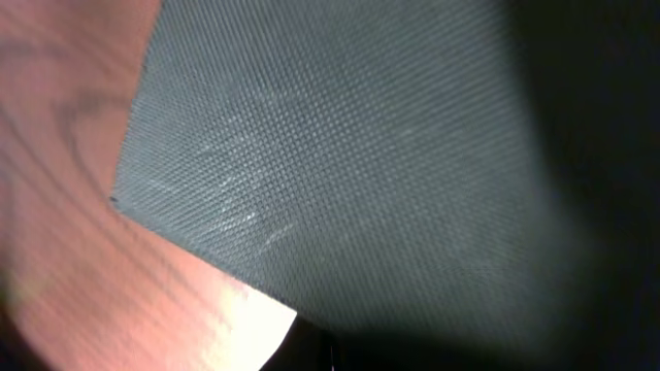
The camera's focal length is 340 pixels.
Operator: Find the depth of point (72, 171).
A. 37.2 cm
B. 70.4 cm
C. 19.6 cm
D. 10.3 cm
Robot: C
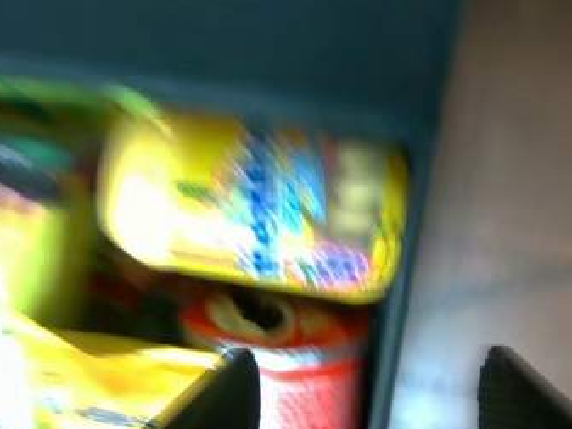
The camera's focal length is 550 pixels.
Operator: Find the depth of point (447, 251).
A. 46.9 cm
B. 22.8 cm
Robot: B
